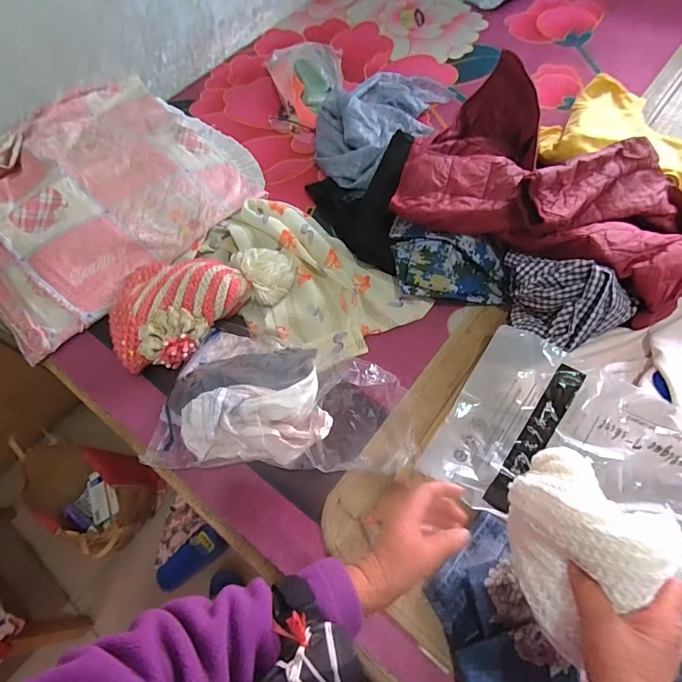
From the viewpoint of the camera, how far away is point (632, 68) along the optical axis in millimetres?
1092

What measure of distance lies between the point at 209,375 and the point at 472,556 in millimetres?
414

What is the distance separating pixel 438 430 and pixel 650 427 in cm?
28.2

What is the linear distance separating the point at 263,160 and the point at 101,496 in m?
1.05

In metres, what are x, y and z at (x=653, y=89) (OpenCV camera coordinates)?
(0.726, -0.584, 0.991)

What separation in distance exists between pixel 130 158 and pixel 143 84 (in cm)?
28.7

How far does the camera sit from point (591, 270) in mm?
617

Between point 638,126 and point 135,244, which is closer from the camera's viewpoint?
point 135,244

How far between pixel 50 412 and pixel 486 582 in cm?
142.0

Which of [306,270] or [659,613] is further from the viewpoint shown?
[306,270]

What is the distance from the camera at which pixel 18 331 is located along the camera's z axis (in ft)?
2.39

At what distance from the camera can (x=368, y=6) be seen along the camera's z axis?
120.5 cm

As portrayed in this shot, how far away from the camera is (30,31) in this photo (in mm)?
788

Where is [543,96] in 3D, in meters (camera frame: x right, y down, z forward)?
(0.481, -0.580, 1.016)

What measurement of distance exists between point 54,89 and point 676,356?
47.52 inches

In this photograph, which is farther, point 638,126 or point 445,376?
point 638,126

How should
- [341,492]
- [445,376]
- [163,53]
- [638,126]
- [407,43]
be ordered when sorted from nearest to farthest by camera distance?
[341,492], [445,376], [638,126], [163,53], [407,43]

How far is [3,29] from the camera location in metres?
0.76

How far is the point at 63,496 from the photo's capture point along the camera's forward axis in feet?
3.93

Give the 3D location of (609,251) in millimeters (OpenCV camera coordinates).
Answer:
(386, -128, 614)

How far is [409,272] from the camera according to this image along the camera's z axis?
0.70m

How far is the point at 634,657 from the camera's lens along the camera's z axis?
305 millimetres

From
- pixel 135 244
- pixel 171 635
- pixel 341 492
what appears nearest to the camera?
pixel 171 635
